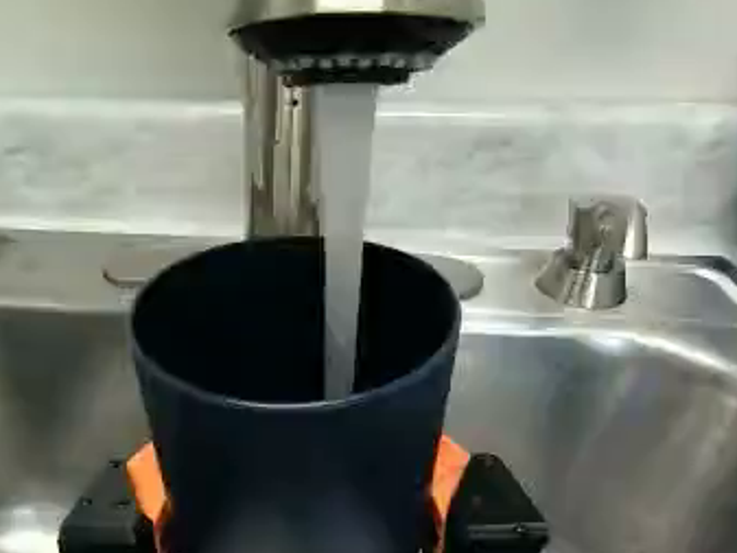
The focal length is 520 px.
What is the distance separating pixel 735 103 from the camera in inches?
16.29

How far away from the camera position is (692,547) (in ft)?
1.04

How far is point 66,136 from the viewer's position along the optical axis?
1.296ft

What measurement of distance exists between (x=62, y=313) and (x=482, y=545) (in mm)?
302

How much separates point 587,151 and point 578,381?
0.17 meters

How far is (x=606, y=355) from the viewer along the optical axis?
1.065 feet

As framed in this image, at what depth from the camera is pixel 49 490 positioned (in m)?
0.36

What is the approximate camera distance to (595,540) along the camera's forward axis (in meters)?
0.36

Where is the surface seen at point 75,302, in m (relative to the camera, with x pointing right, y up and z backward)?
(-0.191, -0.017, -0.319)

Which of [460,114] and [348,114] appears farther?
[460,114]

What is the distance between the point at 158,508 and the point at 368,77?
11.0 cm

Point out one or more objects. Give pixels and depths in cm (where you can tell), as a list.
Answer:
- metal pump (587, 259): 35.1 cm
- dark blue cup (311, 540)

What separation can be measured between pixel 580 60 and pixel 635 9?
40mm

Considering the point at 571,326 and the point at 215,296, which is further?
the point at 571,326

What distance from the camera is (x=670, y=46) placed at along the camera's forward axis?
1.318 feet

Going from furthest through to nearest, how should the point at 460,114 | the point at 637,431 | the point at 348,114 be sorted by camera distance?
the point at 460,114
the point at 637,431
the point at 348,114

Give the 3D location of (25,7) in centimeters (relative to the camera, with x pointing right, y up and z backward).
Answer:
(-25.1, 19.6, -37.7)

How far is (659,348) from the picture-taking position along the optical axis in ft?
1.05
